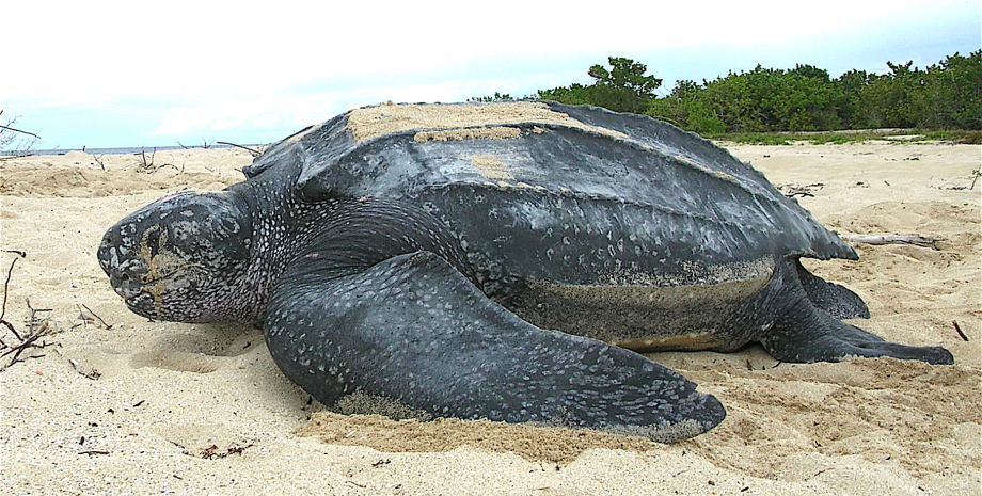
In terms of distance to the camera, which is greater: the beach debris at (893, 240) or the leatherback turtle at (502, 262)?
beach debris
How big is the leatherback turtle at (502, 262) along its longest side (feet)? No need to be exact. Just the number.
6
